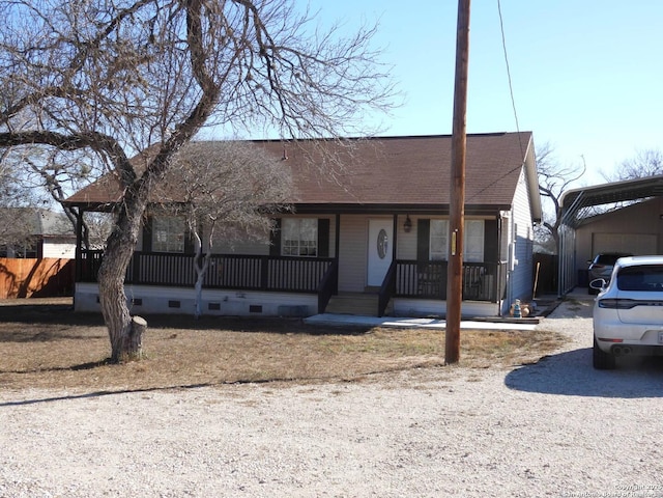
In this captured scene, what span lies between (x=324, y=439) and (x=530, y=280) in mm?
18958

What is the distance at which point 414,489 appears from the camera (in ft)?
15.0

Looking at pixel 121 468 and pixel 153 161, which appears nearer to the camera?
pixel 121 468

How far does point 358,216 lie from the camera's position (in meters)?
18.4

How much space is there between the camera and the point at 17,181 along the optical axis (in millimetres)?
15664

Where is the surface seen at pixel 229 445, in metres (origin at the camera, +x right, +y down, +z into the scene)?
(-0.87, 1.68, 5.67)

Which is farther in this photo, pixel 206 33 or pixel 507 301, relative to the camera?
pixel 507 301

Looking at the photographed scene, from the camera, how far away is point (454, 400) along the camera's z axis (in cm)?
746

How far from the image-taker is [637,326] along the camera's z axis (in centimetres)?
839

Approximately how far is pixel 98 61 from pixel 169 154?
1.63m

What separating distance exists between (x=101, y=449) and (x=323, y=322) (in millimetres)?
10296

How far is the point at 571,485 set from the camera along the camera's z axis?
4.59 metres

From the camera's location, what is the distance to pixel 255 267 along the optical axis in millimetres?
18016

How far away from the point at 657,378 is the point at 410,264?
339 inches

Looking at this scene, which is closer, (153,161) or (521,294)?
(153,161)

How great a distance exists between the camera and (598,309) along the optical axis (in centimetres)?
873

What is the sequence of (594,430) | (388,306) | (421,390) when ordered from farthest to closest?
1. (388,306)
2. (421,390)
3. (594,430)

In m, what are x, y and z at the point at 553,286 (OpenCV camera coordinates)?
(9.49, 1.61, 28.38)

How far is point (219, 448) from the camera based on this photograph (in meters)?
5.57

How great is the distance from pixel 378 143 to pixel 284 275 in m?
5.55

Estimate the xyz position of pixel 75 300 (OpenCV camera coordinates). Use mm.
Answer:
(-7614, 1523, 19734)

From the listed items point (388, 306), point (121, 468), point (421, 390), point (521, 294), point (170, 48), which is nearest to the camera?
point (121, 468)

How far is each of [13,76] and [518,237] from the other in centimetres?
1491
